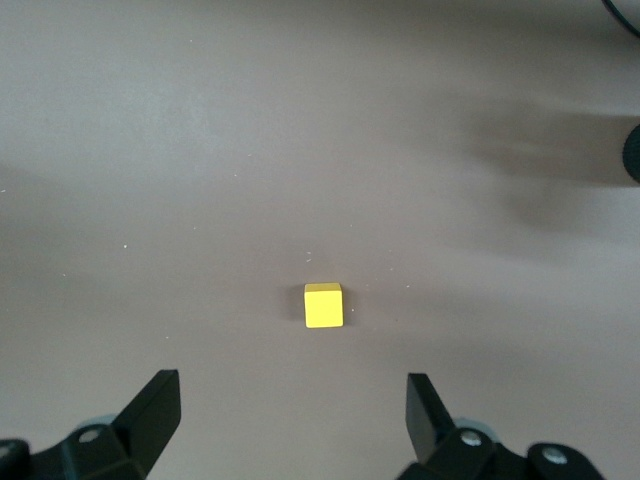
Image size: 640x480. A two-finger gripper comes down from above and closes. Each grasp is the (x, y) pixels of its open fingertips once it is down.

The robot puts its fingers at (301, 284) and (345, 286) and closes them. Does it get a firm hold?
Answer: Yes

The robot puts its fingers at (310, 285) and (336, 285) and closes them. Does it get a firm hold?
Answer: No

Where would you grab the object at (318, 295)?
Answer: [[299, 303], [348, 301]]

